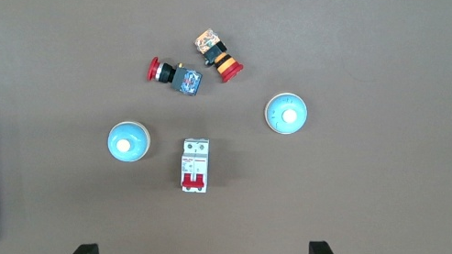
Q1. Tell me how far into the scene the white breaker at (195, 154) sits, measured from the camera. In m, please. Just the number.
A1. 0.518

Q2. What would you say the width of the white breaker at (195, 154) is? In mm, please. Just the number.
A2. 36

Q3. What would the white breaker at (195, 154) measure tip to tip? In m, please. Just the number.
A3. 0.077

